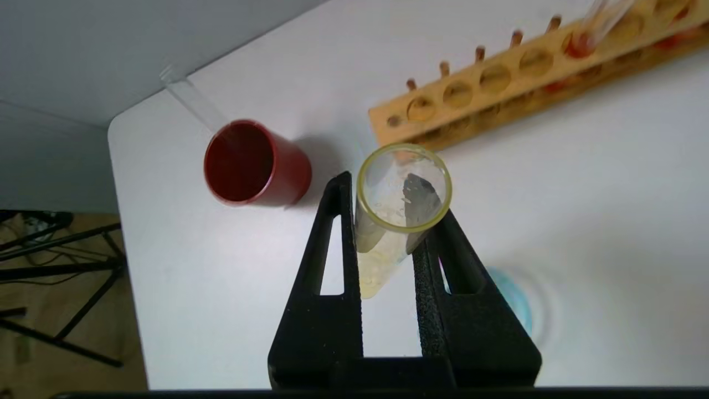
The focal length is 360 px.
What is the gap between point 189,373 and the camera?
0.44 meters

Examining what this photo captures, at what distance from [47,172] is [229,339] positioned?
1.670 feet

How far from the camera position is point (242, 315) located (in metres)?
0.42

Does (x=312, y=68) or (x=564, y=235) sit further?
(x=312, y=68)

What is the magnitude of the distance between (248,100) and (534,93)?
0.33 m

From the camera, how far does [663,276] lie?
0.972 feet

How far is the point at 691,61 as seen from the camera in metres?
0.31

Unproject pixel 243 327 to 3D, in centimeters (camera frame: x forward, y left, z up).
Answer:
(42.1, 12.7, -15.4)

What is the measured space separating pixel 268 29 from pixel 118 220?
1544 mm

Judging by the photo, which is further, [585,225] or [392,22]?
[392,22]

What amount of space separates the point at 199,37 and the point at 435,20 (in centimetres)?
27.8

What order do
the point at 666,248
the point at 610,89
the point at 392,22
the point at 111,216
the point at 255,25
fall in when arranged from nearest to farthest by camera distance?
1. the point at 666,248
2. the point at 610,89
3. the point at 392,22
4. the point at 255,25
5. the point at 111,216

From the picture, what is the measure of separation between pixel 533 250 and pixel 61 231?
2.07 m

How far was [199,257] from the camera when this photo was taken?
452 mm

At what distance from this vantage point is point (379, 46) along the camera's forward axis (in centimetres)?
40.2

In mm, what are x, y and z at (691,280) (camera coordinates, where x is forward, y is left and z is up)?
(290, -279, -68)

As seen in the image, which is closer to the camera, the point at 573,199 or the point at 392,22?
the point at 573,199

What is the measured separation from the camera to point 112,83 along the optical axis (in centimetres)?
46.0

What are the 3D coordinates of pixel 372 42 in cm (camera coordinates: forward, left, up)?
(40.5, -2.4, 17.5)

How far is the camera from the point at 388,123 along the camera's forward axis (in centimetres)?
29.9

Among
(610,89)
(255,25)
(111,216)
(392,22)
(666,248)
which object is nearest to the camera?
(666,248)

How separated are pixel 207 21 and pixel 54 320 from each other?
1939 mm

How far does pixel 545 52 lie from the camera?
0.27m
